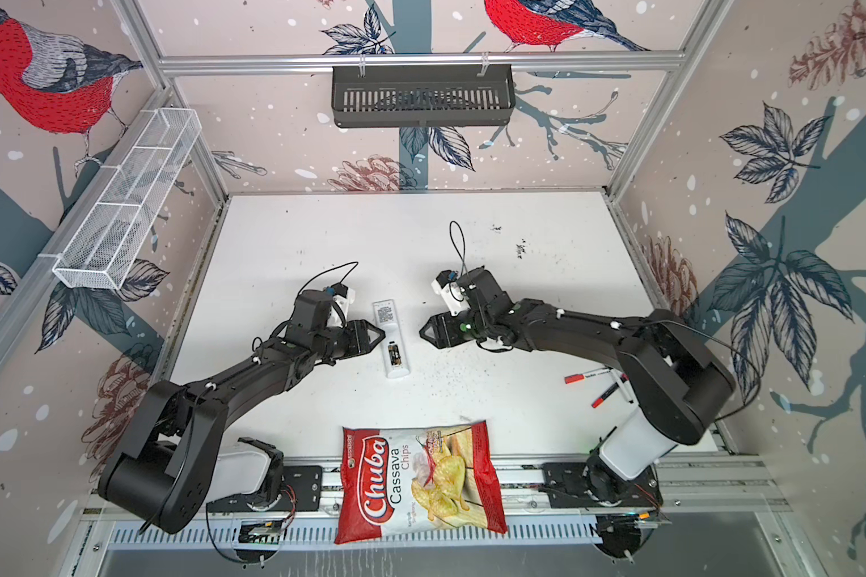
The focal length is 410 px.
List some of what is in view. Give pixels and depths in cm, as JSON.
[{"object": "black hanging wire basket", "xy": [363, 100], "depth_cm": 97.0}, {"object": "white mesh wire basket", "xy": [100, 253], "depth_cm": 72.0}, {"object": "red Chuba cassava chips bag", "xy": [400, 480], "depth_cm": 71.3}]
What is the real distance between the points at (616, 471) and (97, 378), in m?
0.927
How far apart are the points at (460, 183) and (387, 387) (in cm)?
66.2
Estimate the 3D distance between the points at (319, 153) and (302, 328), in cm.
63.4
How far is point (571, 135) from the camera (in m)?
1.148
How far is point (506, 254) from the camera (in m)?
1.097
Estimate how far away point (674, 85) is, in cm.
98.7
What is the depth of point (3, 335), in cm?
56.0
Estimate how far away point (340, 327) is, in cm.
80.4
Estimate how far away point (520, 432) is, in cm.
81.9
